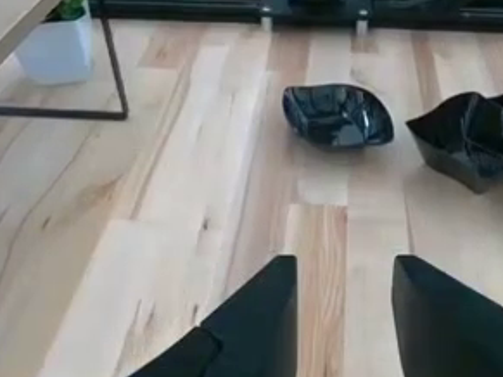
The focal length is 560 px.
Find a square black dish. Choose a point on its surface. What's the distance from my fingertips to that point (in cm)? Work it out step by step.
Where the fingertips would meet: at (349, 285), depth ~ 11.0 cm
Square black dish: at (337, 115), depth ~ 47.4 cm
Forward = object depth - fingertip depth = 47.4 - 11.0 = 36.4 cm
Right of the fingertips ~ 2.4 cm
Down from the fingertips ~ -8.0 cm
Straight-line distance = sqrt(forward**2 + right**2 + down**2) = sqrt(36.4**2 + 2.4**2 + (-8.0)**2) = 37.3 cm
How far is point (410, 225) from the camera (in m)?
0.410
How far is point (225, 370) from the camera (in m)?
0.063
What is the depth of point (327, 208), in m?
0.425
